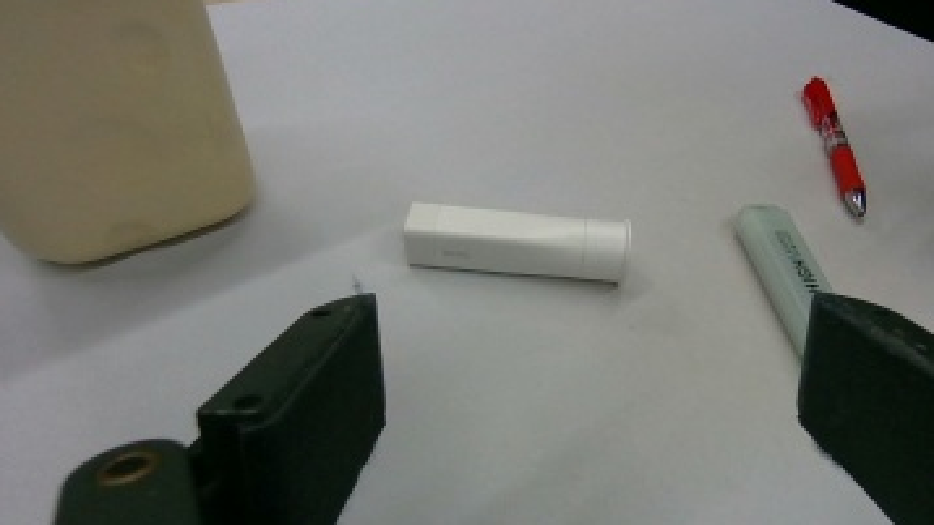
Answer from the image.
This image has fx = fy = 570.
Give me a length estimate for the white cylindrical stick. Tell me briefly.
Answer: 8.7 cm, roughly.
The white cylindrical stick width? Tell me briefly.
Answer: 2.4 cm wide.
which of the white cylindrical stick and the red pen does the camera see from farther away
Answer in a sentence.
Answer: The red pen is the more distant one.
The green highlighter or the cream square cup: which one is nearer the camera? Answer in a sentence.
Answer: The cream square cup is nearer.
